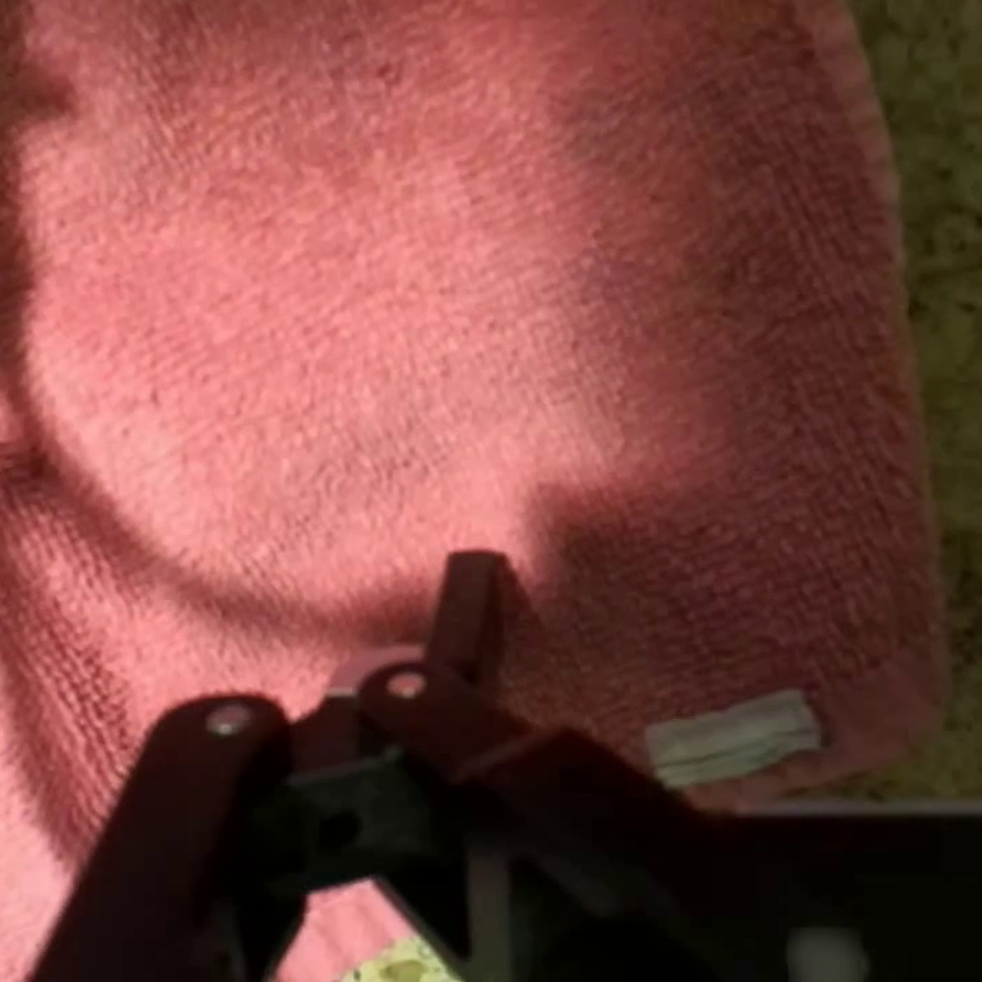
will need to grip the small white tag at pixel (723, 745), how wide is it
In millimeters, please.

11 mm

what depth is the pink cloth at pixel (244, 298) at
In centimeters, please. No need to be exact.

15 cm

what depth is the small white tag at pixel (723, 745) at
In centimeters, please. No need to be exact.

15 cm

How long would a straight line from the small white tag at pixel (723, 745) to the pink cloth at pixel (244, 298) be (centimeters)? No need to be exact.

10 cm

